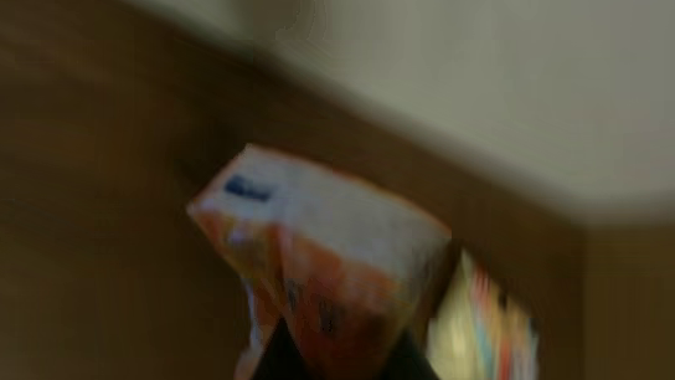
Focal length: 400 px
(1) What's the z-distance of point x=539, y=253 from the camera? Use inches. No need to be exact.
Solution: 19 in
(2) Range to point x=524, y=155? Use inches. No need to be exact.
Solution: 17 in
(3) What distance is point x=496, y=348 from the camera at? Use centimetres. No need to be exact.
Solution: 35 cm
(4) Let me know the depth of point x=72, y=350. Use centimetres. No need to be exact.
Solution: 22 cm
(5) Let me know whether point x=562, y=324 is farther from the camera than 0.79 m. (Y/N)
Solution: N
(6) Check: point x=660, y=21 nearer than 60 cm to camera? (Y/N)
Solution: Y
